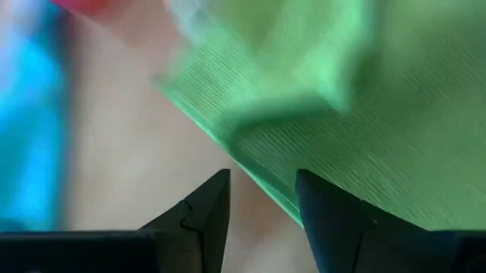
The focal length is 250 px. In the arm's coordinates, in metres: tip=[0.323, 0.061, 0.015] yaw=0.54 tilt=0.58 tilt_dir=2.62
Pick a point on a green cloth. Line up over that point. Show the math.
Green cloth: pixel (329, 86)
Spot straight below the gripper: (276, 180)
Error right in the image ≈ 0.029 m
Error up in the image ≈ 0.049 m
Image right, in the arm's axes = (cos(yaw), sin(yaw)) = (cos(0.54), sin(0.54)) = (0.858, 0.514)
Image up, in the arm's axes = (-sin(yaw), cos(yaw)) = (-0.514, 0.858)
Move = error right × image right + error up × image up = 0.029 × (0.858, 0.514) + 0.049 × (-0.514, 0.858) = (0.000, 0.057) m
New position = tip + move = (0.323, 0.061) + (0.000, 0.057) = (0.323, 0.118) m
Distance to move = √(0.000² + 0.057²) = 0.057 m
Lined up before the move (within 0.02 m)? 0.057 ≥ 0.02, so no
